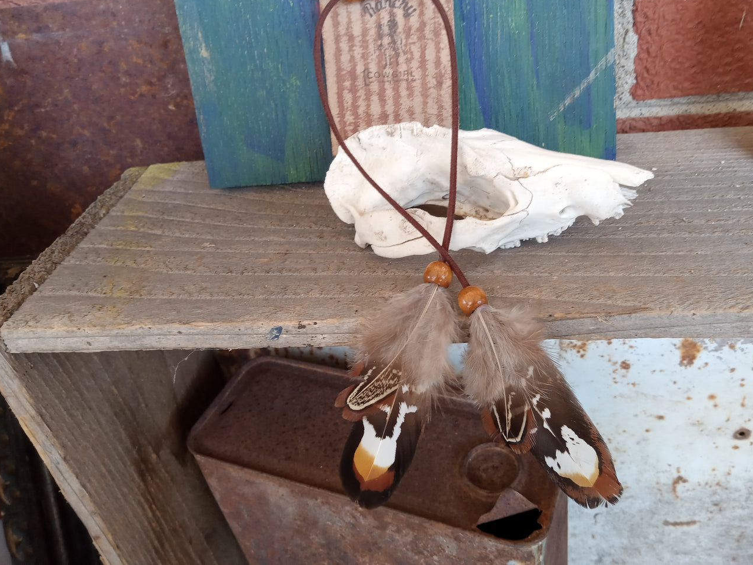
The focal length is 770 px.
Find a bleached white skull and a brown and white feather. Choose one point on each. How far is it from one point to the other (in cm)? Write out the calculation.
Bleached white skull: pixel (485, 188), depth ≈ 33.3 cm
Brown and white feather: pixel (394, 389), depth ≈ 29.0 cm
Offset across the image ≈ 8.8 cm
Depth offset = 33.3 - 29.0 = 4.3 cm
Distance = √(offset across the image² + depth offset²) = √(8.8² + 4.3²) = 9.8 cm
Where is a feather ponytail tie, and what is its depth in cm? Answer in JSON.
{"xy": [486, 369], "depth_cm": 28.8}
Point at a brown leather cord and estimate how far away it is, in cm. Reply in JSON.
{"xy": [455, 115], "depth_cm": 33.2}
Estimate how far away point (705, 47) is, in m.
0.423
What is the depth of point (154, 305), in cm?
31.0
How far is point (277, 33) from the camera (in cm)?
37.3
